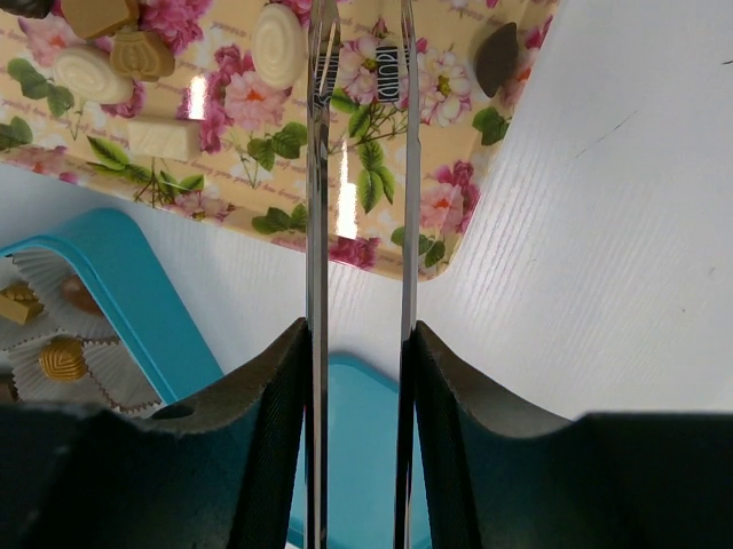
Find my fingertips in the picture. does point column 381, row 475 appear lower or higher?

Lower.

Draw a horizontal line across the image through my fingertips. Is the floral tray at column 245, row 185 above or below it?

Above.

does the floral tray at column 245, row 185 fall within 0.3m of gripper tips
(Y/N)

Y.

